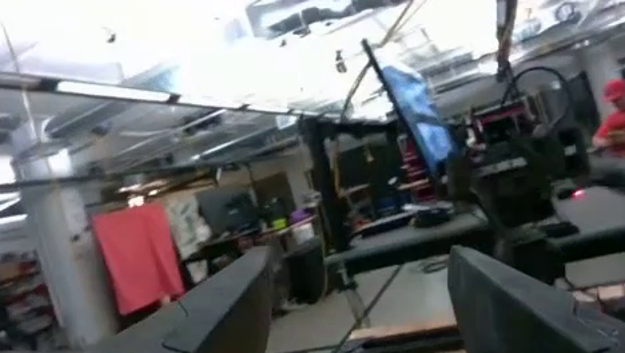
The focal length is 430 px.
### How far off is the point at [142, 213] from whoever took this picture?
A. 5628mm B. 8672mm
A

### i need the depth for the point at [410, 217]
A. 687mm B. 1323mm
B

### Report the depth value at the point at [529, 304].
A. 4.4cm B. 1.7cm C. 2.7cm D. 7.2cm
D

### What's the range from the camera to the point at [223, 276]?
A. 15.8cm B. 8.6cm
B

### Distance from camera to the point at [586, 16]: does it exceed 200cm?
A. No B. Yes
B

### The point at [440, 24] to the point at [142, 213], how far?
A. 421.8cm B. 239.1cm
A

